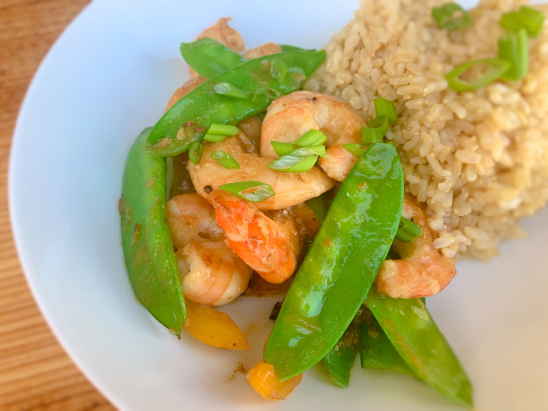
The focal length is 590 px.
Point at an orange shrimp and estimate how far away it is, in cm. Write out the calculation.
Position in the image: (416, 262)
Endpoints: (411, 298), (416, 201)
Apparent span = √((416 − 411)² + (298 − 201)²) = 97 px
Physical span ≈ 3.2 cm
Depth = focal length × physical span / apparent span = 590 × 3.2 / 97 = 19.5 cm
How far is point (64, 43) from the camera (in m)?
0.232
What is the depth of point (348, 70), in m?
0.243
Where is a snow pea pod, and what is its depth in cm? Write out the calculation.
Position in the image: (338, 262)
Endpoints: (282, 379), (395, 150)
Apparent span = √((395 − 282)² + (379 − 150)²) = 255 px
Physical span ≈ 8.5 cm
Depth = focal length × physical span / apparent span = 590 × 8.5 / 255 = 19.7 cm
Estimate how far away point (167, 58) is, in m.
0.262
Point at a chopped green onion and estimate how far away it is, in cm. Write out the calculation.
Position in the image: (481, 81)
Endpoints: (447, 82), (511, 64)
Apparent span = √((511 − 447)² + (82 − 64)²) = 66 px
Physical span ≈ 2.0 cm
Depth = focal length × physical span / apparent span = 590 × 2.0 / 66 = 17.9 cm
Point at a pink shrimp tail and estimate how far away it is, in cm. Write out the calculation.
Position in the image: (257, 237)
Endpoints: (212, 193), (292, 273)
Apparent span = √((292 − 212)² + (273 − 193)²) = 113 px
Physical span ≈ 3.7 cm
Depth = focal length × physical span / apparent span = 590 × 3.7 / 113 = 19.3 cm
